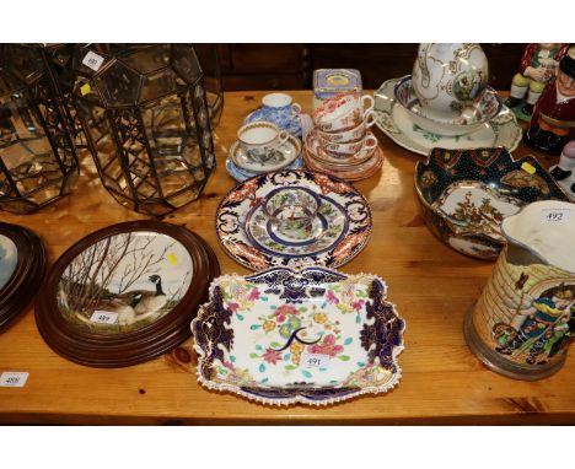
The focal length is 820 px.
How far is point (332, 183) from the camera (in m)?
1.285
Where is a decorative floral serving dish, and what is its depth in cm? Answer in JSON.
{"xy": [297, 337], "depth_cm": 111.9}
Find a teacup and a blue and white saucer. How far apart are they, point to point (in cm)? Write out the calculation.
Teacup: pixel (352, 131), depth ≈ 131.0 cm
Blue and white saucer: pixel (248, 174), depth ≈ 133.1 cm
Difference across the image ≈ 18.0 cm
Depth difference = 133.1 - 131.0 = 2.1 cm
Total distance = √(difference across the image² + depth difference²) = √(18.0² + 2.1²) = 18.1 cm
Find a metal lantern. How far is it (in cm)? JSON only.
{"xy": [145, 122], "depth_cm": 133.5}
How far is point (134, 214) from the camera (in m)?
1.307
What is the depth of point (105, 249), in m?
1.223
